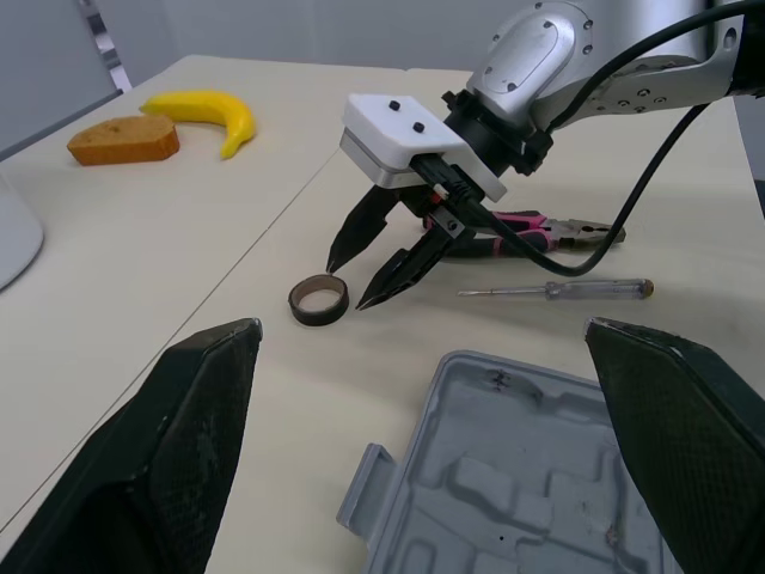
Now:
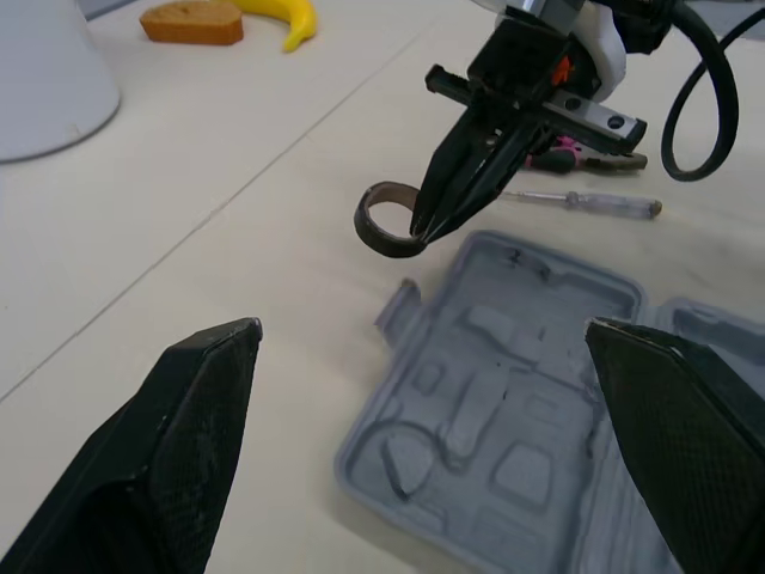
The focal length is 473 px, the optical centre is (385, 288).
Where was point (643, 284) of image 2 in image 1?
hidden
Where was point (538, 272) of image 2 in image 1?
[529, 394]
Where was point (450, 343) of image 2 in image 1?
[436, 517]
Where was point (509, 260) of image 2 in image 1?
[493, 382]
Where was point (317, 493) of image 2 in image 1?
out of view
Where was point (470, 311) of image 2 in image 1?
[456, 467]
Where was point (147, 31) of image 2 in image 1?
[76, 157]
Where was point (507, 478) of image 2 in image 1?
out of view
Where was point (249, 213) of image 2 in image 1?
hidden
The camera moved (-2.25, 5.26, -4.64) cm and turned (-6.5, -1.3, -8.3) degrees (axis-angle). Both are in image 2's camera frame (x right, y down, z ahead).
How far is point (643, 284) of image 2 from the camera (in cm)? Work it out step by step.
In image 1: hidden, so can't triangulate
Depth ≈ 32.3 cm
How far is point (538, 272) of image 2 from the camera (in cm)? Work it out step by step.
In image 1: (529, 394)
Lens distortion: small
Without the rotation = (529, 394) rotated by (6.5, 1.3, 8.3) degrees = (525, 360)
Parallax in y = 360 - 272 = 88 px
Pixels from centre = 360 - 288 = 72 px
Depth = (focal length × move down - pixels from centre × move ahead) / parallax = (473 × 5.26 - 72 × (-4.64)) / 88 = (2487.98 - (-334.08)) / 88 = 2822.06 / 88 = 32.1 cm
